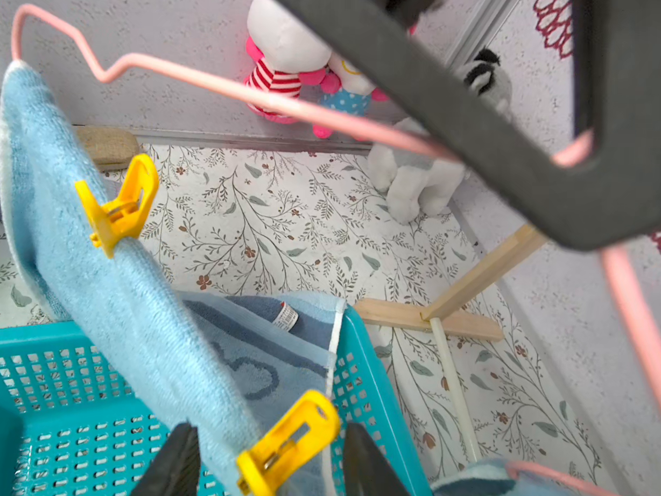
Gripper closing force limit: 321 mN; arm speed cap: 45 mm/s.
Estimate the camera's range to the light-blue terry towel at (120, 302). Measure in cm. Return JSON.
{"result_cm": 13.7}

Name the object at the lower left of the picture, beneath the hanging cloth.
It is a teal plastic basket with small holes in it.

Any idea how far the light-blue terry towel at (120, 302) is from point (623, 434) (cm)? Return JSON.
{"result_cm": 65.3}

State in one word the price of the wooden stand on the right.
Unknown

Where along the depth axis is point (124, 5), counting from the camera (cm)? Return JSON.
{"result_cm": 44.9}

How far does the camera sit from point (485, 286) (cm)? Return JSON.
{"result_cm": 45.3}

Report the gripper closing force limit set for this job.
The gripper closing force limit is 321 mN.

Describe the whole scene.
A light-blue towel hangs over a pink line, held by yellow clips, above a teal basket with another blue towel draped in it. Plush toys sit by the wall in the background, and a wooden stand rests on a surface with a leafy floral pattern.

